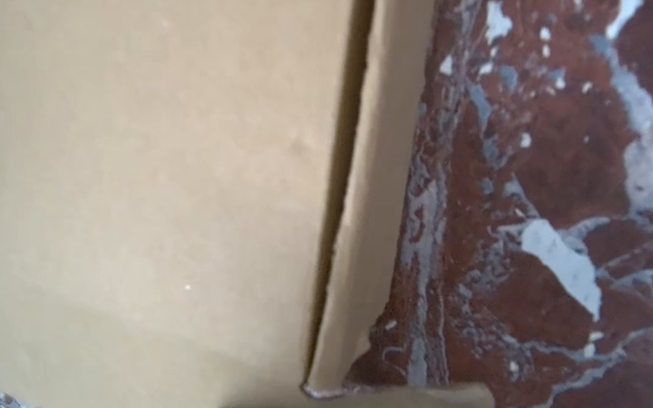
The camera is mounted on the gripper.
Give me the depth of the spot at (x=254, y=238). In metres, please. 0.085 m from the camera.
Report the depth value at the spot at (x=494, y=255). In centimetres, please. Its depth is about 11.3 cm.
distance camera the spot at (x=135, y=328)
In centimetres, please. Somewhere near 10.2 cm.
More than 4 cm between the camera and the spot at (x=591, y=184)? Yes
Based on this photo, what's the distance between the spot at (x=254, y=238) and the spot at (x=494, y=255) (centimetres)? approx 6.8 cm
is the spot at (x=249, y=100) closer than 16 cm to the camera Yes
